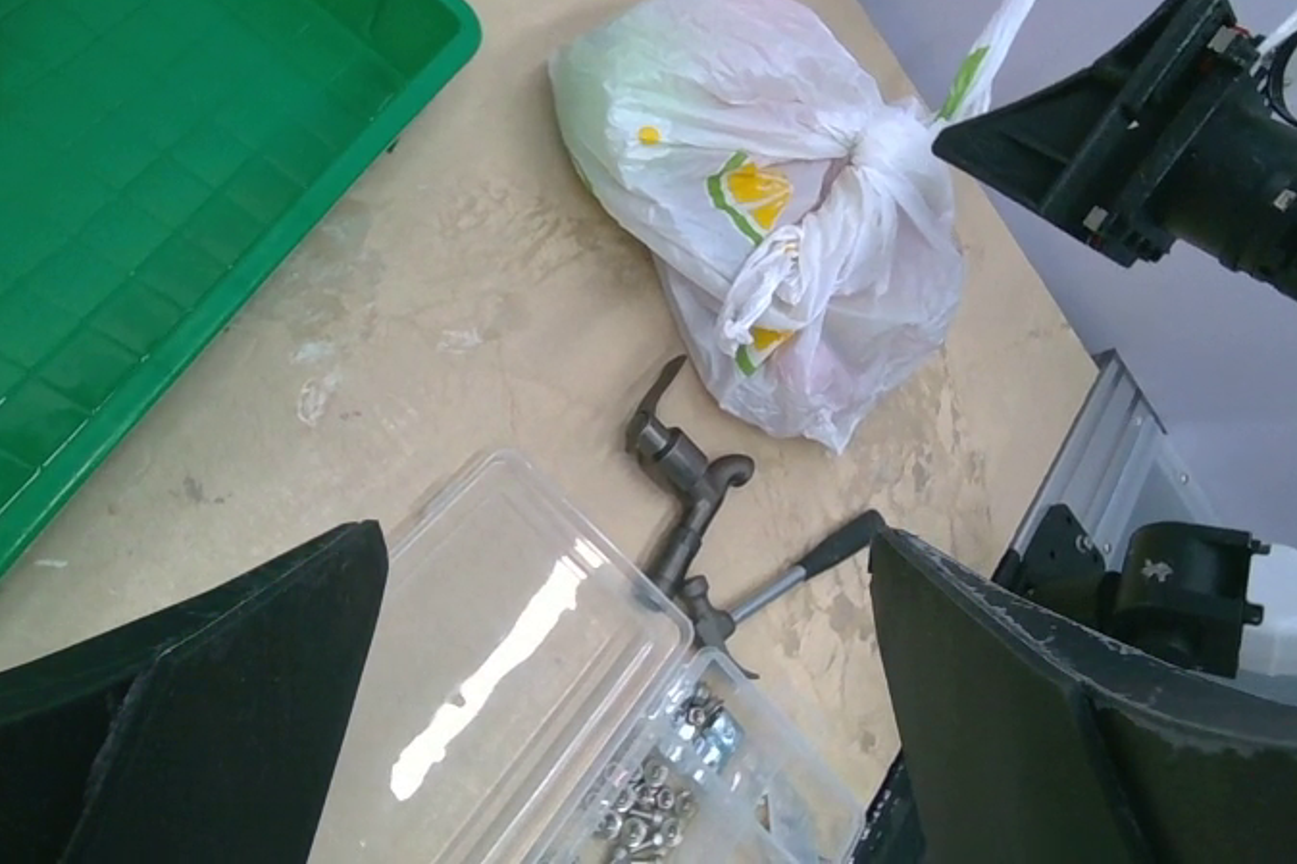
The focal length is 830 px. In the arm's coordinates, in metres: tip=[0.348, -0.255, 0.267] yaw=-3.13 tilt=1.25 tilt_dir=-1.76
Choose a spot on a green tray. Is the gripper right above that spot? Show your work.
Green tray: at (95, 166)
Where the gripper would land: (338, 642)
Error right in the picture ≈ -0.126 m
Error up in the picture ≈ 0.186 m
Picture right, in the arm's axes = (cos(yaw), sin(yaw)) = (cos(-3.13), sin(-3.13)) = (-1.000, -0.012)
Picture up, in the arm's axes = (-sin(yaw), cos(yaw)) = (0.012, -1.000)
Move = error right · picture right + error up · picture up = -0.126 · (-1.000, -0.012) + 0.186 · (0.012, -1.000) = (0.128, -0.184) m
New position = tip + move = (0.348, -0.255) + (0.128, -0.184) = (0.476, -0.439) m
Length of the move = √(0.128² + (-0.184)²) = 0.224 m
Lined up (within 0.02 m)? 0.224 ≥ 0.02, so no
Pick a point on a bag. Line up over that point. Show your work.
Bag: at (753, 162)
Where the gripper would land: (338, 642)
Error right in the picture ≈ 0.163 m
Error up in the picture ≈ 0.251 m
Picture right, in the arm's axes = (cos(yaw), sin(yaw)) = (cos(-3.13), sin(-3.13)) = (-1.000, -0.012)
Picture up, in the arm's axes = (-sin(yaw), cos(yaw)) = (0.012, -1.000)
Move = error right · picture right + error up · picture up = 0.163 · (-1.000, -0.012) + 0.251 · (0.012, -1.000) = (-0.160, -0.253) m
New position = tip + move = (0.348, -0.255) + (-0.160, -0.253) = (0.188, -0.508) m
Length of the move = √((-0.160)² + (-0.253)²) = 0.299 m
Lined up before the move (within 0.02 m)? 0.299 ≥ 0.02, so no
